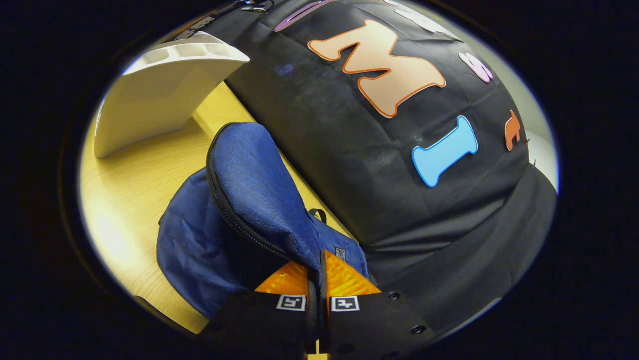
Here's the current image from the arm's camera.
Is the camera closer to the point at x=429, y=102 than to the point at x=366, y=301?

No.

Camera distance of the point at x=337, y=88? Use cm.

39.6

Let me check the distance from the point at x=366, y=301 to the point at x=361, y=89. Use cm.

50.2

